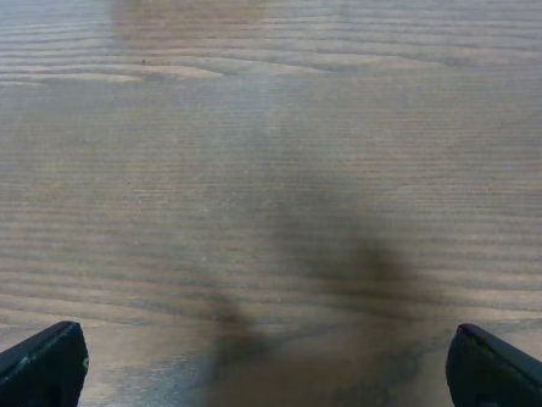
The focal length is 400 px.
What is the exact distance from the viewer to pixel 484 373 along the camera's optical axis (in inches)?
3.17

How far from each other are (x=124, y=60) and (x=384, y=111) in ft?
0.647

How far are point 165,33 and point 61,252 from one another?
19.6 centimetres

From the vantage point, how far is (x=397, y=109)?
0.856ft

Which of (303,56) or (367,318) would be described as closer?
(367,318)

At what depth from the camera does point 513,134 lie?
24.6 centimetres

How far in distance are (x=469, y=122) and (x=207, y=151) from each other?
167mm

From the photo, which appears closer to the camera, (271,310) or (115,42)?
(271,310)

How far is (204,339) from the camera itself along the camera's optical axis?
7.35 inches

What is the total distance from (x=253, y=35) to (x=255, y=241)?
0.180 metres

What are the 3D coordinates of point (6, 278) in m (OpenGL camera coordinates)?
(-0.142, -0.040, -0.207)

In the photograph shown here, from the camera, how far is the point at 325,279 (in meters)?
0.200

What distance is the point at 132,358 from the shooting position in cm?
18.3

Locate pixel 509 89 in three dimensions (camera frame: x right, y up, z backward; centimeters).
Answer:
(16.0, 7.7, -26.7)

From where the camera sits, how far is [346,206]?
0.223 metres

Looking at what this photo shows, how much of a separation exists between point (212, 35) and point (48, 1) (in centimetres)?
16.9

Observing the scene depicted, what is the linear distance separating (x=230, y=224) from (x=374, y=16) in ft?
0.712

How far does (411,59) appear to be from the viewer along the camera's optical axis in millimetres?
288

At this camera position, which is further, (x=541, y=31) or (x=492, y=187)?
(x=541, y=31)

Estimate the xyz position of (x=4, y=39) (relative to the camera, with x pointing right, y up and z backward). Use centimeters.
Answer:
(-22.3, 13.7, -32.3)

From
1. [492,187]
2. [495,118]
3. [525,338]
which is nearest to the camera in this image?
[525,338]

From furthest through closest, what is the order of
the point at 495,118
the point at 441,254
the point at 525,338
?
1. the point at 495,118
2. the point at 441,254
3. the point at 525,338

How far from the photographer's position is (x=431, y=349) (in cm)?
18.1
